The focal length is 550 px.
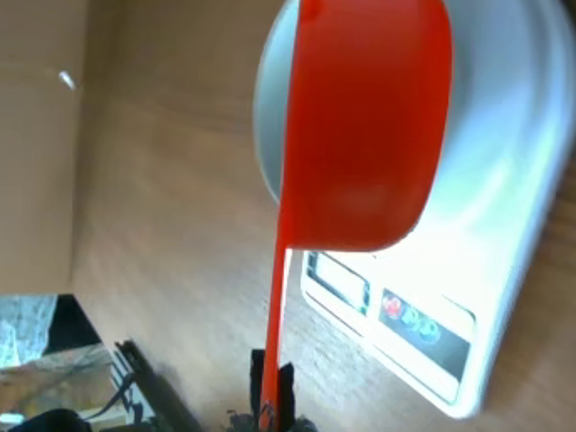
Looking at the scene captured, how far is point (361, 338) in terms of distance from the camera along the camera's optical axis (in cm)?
33.8

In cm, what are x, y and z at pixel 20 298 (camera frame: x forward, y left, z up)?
(116.5, 58.0, -17.9)

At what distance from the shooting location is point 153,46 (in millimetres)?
684

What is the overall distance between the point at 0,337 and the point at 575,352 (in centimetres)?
122.4

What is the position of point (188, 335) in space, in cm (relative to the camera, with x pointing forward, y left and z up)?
(58.8, 10.8, -13.0)

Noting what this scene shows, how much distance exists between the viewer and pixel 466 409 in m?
0.273

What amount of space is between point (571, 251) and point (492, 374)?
76 mm

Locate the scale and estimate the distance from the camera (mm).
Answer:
(487, 246), 255 mm

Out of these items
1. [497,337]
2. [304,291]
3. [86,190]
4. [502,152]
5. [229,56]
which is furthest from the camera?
[86,190]

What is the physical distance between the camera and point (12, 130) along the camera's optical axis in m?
0.939

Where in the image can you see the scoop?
[363,111]

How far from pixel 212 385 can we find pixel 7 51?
2.276 feet

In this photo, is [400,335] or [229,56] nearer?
[400,335]

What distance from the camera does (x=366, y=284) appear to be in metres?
0.330

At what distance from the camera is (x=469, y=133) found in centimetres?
24.5

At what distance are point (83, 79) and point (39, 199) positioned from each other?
0.753 feet

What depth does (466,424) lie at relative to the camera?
0.291 metres

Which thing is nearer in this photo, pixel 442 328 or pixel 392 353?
pixel 442 328

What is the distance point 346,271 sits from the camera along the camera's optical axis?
13.58 inches
